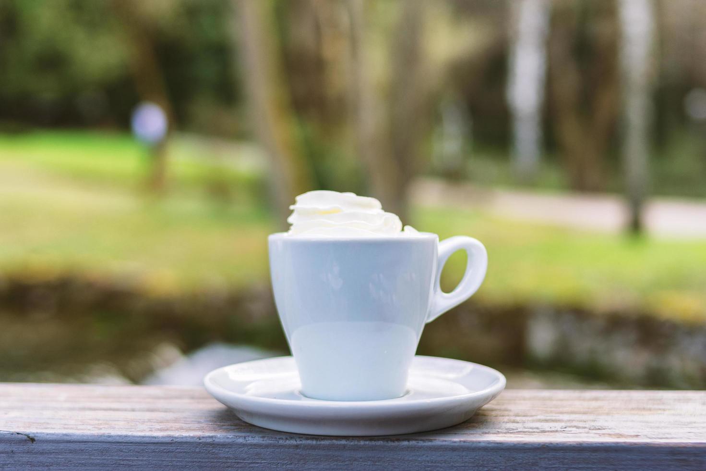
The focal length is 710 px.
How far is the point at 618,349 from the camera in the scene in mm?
4168

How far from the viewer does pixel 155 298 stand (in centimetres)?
514

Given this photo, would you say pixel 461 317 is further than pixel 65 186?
No

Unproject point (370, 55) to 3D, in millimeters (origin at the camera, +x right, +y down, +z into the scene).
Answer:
(148, -1491, 5941)

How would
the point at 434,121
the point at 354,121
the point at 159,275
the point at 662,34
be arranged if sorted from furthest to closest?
the point at 434,121, the point at 662,34, the point at 159,275, the point at 354,121

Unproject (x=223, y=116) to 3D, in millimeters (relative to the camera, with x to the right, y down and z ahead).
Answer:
(-1524, -1397, 8398)

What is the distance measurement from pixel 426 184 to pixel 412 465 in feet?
27.0

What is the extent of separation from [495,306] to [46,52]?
5735 mm

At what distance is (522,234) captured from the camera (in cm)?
652

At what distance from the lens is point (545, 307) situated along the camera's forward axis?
488 cm

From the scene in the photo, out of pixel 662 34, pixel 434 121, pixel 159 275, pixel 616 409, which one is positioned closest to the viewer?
pixel 616 409

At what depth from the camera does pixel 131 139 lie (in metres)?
8.79

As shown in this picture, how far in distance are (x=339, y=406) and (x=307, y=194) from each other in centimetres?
23

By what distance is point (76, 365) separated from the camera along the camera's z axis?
4188 millimetres

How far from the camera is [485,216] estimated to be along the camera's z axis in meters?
7.14

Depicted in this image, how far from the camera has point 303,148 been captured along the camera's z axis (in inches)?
206

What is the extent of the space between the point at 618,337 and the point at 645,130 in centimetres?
345

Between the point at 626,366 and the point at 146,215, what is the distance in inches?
190

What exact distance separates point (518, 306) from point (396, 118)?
154 centimetres

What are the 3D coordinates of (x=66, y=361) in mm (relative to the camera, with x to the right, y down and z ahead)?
(-1703, 747, 4254)

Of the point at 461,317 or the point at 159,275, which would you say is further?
the point at 159,275

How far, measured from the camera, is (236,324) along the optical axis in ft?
15.1
